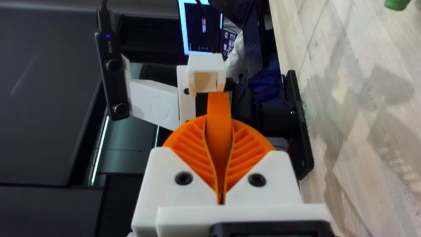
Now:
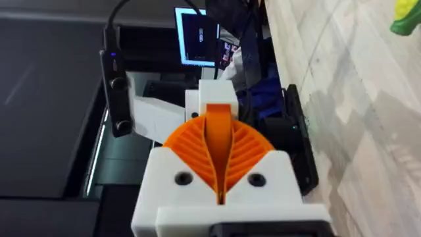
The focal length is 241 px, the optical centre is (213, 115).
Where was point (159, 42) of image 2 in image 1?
[162, 33]
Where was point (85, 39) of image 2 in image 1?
[87, 29]
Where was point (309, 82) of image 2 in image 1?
[307, 67]
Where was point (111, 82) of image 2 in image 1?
[106, 64]
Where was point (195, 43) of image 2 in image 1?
[197, 33]
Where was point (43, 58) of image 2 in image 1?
[46, 48]
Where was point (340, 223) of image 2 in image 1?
[333, 204]
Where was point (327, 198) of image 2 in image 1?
[322, 180]
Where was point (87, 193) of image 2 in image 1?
[92, 182]
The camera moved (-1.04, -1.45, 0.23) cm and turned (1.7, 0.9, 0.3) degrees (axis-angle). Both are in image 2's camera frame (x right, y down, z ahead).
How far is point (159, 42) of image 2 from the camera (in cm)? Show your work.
Same point in image 1: (162, 33)
Lens distortion: small
With the camera's turn undone = (162, 33) rotated by (-1.7, -0.9, -0.3) degrees = (158, 41)
Disparity in x = 158 - 159 = -1 px, too small to triangulate
Estimated depth ≈ 267.8 cm
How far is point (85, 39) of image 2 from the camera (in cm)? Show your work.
Same point in image 1: (87, 29)
Lens distortion: small
With the camera's turn undone = (87, 29) rotated by (-1.7, -0.9, -0.3) degrees = (83, 37)
Disparity in x = 83 - 85 = -2 px, too small to triangulate
Estimated depth ≈ 233.3 cm
